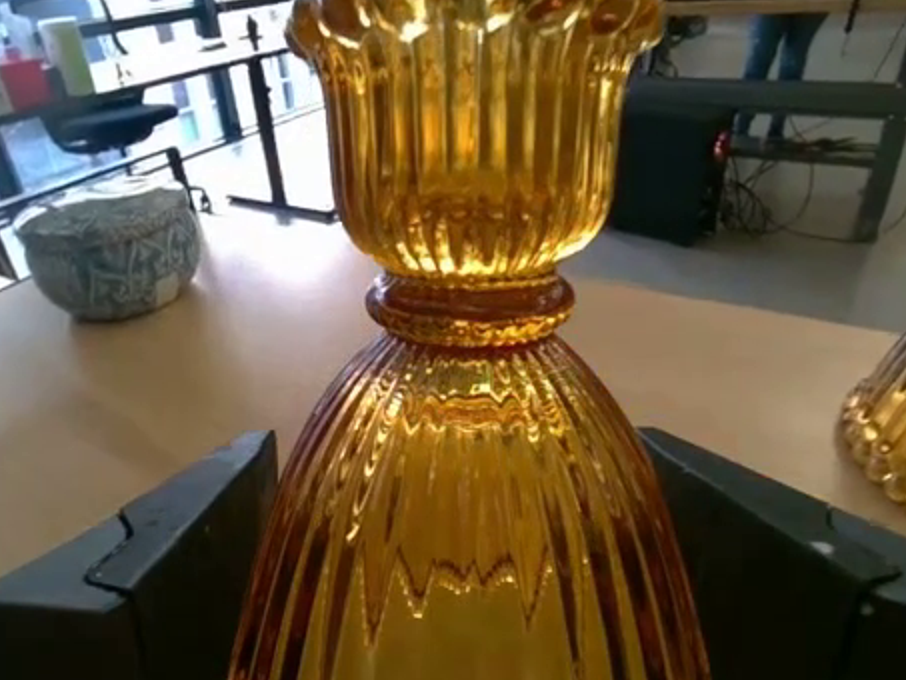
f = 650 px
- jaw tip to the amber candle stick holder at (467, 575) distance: 3.9 cm.
